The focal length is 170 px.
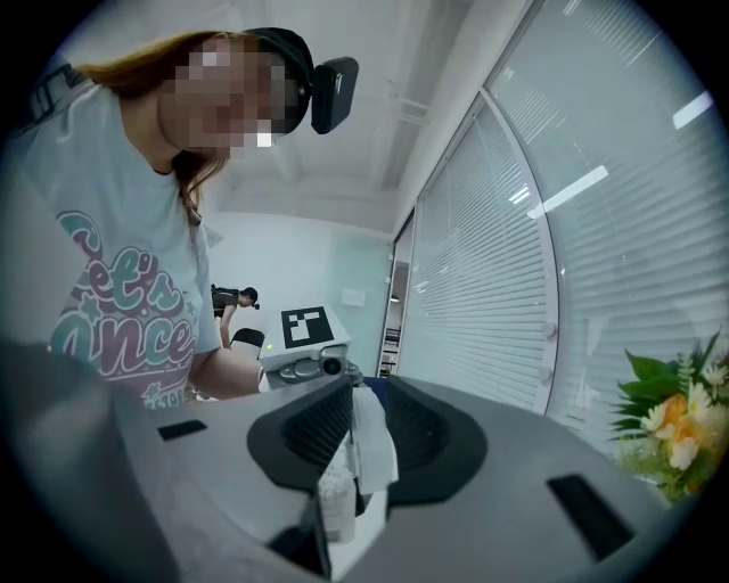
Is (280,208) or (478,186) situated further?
(280,208)

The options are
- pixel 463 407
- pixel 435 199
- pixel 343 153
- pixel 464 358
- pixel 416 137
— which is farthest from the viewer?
pixel 343 153

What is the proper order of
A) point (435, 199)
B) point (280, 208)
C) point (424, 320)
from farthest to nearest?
point (280, 208)
point (435, 199)
point (424, 320)

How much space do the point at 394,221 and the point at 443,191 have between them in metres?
1.560

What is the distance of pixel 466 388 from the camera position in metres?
0.505

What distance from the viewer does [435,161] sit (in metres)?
1.067

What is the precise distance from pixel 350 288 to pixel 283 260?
1.048m

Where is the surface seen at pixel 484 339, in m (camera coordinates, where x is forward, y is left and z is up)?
(0.486, -0.375, -0.150)

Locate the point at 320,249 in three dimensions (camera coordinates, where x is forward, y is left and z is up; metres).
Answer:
(2.315, 0.679, 0.617)

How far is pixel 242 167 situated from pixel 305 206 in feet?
5.035

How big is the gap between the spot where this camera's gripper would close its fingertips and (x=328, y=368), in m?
0.063

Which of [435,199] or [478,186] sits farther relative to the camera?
[435,199]

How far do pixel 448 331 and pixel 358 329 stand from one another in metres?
1.545

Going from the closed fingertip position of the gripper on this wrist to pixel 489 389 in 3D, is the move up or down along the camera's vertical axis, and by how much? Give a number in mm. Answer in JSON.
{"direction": "down", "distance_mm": 232}

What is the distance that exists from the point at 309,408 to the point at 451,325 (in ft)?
2.445

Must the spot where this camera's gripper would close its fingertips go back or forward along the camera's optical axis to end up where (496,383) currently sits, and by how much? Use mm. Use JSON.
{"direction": "forward", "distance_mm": 285}

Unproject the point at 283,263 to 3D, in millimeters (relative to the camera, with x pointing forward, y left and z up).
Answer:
(2237, 1205, 424)

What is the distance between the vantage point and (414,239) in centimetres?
145.1

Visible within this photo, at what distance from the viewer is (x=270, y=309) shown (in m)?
2.116

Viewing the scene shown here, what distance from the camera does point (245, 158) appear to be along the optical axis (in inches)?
80.79

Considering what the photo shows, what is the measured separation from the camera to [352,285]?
88.39 inches

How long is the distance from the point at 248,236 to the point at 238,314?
1203 mm

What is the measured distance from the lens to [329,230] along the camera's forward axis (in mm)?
2388

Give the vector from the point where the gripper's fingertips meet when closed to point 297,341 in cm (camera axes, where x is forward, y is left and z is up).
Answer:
(5.6, 6.5, 0.5)

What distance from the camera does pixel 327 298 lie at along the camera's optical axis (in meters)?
2.187

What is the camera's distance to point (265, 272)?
7.197 ft

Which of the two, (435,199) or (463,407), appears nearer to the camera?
(463,407)
